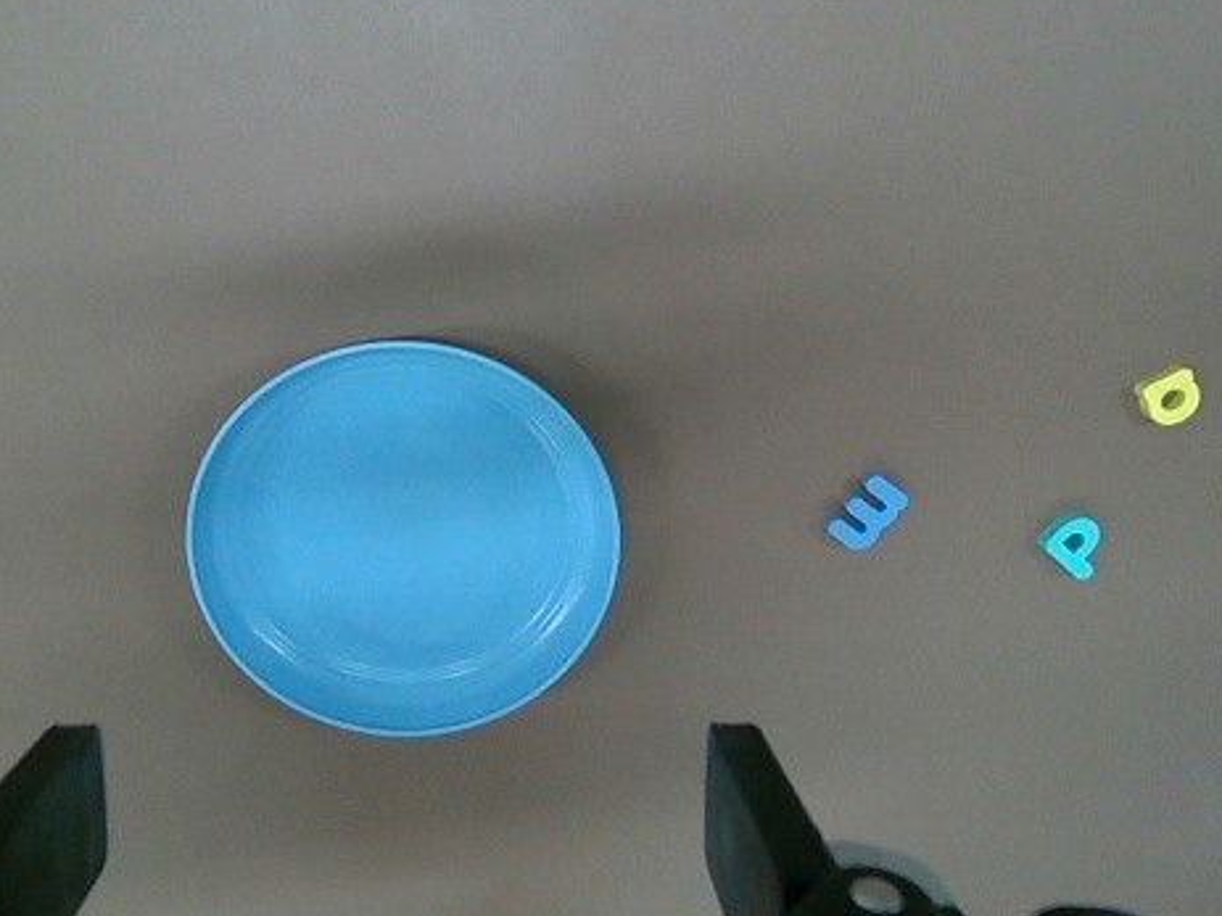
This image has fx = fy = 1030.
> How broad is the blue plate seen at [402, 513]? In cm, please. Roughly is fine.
About 20cm.
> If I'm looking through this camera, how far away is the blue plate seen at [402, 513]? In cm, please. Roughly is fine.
About 48cm.
